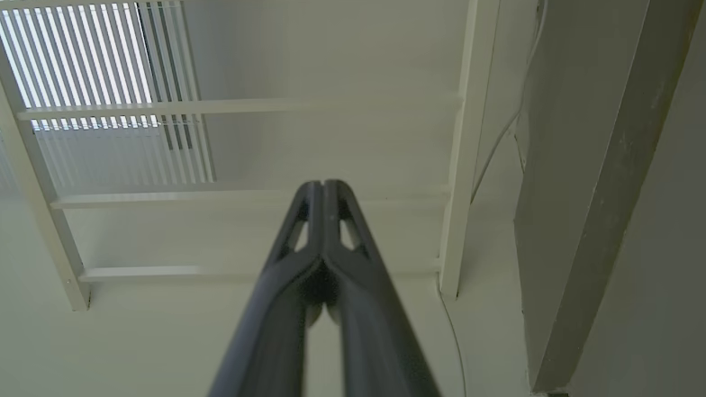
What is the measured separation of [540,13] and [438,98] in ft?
0.96

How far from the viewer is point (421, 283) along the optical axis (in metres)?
1.01

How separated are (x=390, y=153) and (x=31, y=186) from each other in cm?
76.9

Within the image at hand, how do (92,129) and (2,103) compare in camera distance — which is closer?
(2,103)

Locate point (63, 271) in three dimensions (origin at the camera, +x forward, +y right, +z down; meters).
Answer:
(0.913, -0.629, 0.162)

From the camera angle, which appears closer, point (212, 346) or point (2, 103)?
point (2, 103)

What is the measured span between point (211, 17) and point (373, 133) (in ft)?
1.47

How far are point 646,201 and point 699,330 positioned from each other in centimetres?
19.0

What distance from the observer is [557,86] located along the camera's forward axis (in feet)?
2.64

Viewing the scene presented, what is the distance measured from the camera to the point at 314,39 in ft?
3.07

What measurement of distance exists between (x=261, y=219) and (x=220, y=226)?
0.323 ft

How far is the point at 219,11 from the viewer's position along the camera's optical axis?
2.911ft

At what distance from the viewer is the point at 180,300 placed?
99.0 cm

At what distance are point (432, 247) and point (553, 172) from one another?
0.30 metres

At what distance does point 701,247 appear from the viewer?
62.0cm

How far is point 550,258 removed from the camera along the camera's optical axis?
0.88 m

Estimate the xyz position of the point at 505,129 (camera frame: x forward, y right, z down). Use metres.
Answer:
(1.009, 0.340, -0.156)

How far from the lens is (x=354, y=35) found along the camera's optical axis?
93.6cm

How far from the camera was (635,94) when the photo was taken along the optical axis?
63.4 cm

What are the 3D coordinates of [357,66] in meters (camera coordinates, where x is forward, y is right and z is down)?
(0.973, 0.010, -0.297)
